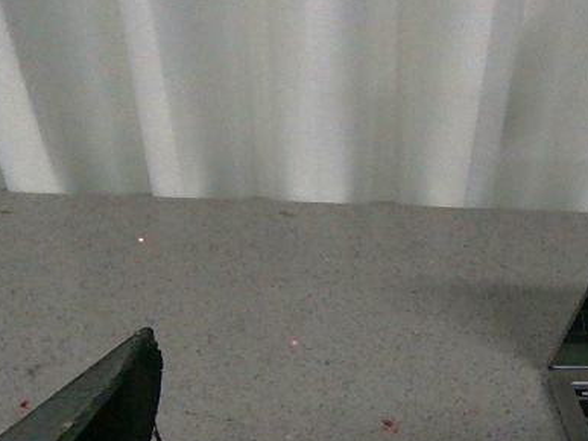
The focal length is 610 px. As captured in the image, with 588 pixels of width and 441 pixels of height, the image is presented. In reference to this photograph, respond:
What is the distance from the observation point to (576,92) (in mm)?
550

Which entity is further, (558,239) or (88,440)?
(558,239)

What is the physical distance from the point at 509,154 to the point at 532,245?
3.82 inches

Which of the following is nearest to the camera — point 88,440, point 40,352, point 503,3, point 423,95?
point 88,440

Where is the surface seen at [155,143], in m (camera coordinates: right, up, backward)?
(-0.135, 0.076, -0.614)

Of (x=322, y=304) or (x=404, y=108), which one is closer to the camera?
(x=322, y=304)

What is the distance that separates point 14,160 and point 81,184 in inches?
2.61

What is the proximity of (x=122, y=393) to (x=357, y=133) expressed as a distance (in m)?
0.527

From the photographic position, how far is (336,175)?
61.8 centimetres

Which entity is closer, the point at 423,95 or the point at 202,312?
the point at 202,312

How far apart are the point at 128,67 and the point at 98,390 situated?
54.8 centimetres

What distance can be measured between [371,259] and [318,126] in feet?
0.455

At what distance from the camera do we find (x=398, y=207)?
2.050ft

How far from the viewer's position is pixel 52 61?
1.941 ft

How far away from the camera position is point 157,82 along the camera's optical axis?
57.3 cm

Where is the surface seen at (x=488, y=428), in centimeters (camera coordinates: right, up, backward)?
(12.6, -13.5, -38.2)

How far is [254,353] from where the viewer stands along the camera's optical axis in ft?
1.465

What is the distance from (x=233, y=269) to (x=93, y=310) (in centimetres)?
11.6

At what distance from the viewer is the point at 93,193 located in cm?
65.6

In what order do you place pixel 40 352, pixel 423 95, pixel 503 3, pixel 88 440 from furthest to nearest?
pixel 423 95 > pixel 503 3 > pixel 40 352 > pixel 88 440

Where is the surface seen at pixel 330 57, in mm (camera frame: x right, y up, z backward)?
(34, 148, -549)

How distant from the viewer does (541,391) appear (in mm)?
408

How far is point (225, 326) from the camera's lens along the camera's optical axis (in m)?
0.471
